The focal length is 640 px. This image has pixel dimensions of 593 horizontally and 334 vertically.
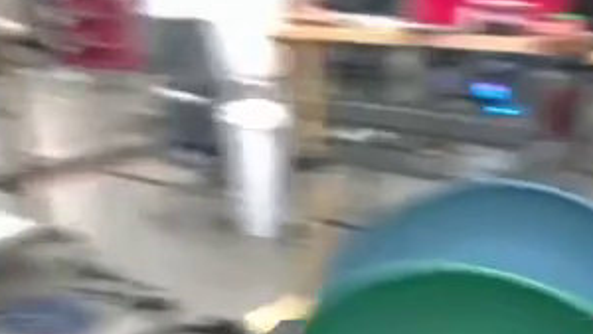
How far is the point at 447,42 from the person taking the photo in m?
2.329

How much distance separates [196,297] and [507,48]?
1.500 m

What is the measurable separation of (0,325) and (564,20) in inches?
93.65

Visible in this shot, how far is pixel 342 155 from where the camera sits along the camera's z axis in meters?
3.133

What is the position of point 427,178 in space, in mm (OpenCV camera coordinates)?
(598, 52, 2856)

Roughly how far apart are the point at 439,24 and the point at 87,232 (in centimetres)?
196.2

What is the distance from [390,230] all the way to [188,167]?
308.6cm

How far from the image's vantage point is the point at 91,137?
14.247 feet

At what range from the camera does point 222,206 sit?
3621mm

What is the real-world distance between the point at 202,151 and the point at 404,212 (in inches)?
118.79

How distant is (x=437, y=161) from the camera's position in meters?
2.881

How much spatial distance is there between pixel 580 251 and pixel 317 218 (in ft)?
9.973

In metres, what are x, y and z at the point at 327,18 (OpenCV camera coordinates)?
(0.146, -0.630, 2.849)

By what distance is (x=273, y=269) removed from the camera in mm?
2813

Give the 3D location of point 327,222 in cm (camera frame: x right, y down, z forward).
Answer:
(16.9, 29.0, 335.1)

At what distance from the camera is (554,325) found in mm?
235

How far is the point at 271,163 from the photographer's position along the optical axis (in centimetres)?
308.7

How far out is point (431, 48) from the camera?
7.801ft
